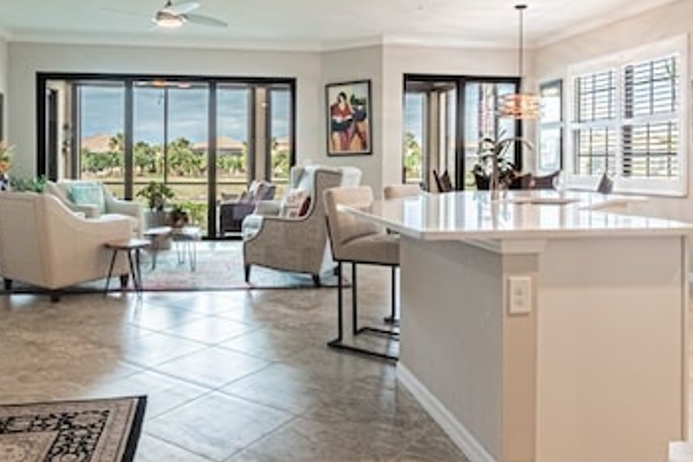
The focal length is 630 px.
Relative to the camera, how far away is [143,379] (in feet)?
11.0

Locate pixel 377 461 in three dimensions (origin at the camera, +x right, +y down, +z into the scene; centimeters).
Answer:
(11, 86, 247)

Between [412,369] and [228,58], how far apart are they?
630 cm

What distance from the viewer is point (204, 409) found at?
2974 mm

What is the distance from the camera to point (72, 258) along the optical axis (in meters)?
5.15

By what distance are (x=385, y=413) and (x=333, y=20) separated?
5.37m

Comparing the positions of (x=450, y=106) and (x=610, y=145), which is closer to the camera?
(x=610, y=145)

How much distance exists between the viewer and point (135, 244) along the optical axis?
524 centimetres

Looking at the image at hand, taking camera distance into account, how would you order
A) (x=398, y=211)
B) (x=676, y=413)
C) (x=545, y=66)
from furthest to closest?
(x=545, y=66) > (x=398, y=211) > (x=676, y=413)

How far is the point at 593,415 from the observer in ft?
7.69

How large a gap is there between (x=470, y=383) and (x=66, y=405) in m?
1.84

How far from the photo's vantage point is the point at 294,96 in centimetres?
862

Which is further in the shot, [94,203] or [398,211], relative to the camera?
[94,203]

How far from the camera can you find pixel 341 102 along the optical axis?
27.6 feet

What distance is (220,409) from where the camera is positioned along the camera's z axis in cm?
297

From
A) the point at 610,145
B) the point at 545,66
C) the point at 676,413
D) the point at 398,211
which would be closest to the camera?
the point at 676,413

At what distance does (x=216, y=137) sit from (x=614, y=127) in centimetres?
502

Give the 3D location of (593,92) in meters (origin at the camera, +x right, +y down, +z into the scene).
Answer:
(2.78, -1.58, 7.08)

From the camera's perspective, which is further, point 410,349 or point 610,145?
point 610,145

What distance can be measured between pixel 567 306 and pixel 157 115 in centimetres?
730

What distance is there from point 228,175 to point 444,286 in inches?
252

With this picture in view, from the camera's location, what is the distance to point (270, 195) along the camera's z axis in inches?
322

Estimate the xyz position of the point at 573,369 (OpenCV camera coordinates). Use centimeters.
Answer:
(80, 48, 231)
